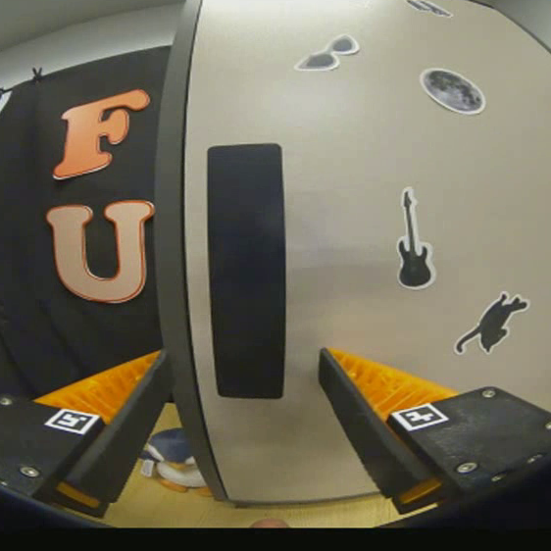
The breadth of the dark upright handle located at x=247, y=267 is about 3 cm.
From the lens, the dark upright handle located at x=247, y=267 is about 14 cm away.
